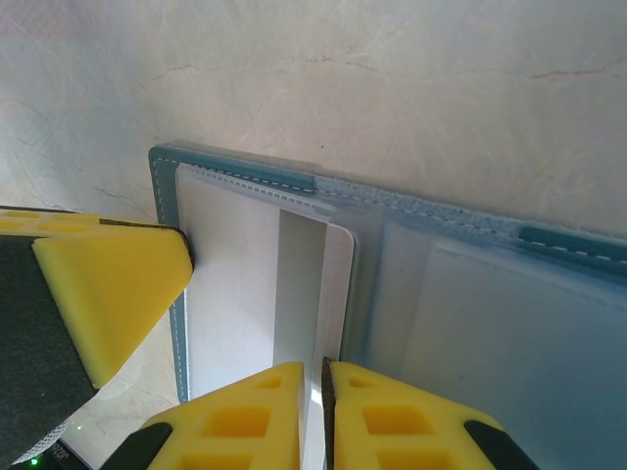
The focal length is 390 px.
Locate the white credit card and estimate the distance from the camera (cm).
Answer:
(240, 265), 10.3 cm

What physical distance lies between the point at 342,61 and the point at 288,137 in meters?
0.021

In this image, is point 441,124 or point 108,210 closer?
point 441,124

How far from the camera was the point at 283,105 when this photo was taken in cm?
8.7

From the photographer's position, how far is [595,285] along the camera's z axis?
0.064 metres

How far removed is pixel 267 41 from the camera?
0.083m

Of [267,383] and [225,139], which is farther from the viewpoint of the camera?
[225,139]

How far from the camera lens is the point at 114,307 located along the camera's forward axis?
86 millimetres

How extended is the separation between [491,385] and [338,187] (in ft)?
0.171

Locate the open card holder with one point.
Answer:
[245,168]

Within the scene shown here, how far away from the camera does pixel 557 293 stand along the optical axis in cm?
6.7

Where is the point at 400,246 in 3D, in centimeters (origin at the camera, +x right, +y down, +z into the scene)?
(1.9, 0.2, 8.0)

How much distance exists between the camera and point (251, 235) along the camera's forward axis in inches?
3.85

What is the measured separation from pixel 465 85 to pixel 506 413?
0.215 feet

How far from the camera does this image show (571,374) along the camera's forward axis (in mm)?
70

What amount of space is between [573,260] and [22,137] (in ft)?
0.643

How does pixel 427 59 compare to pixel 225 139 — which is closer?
pixel 427 59

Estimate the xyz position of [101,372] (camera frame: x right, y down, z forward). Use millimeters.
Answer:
(-46, 30, 84)

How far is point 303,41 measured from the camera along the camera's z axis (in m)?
0.079
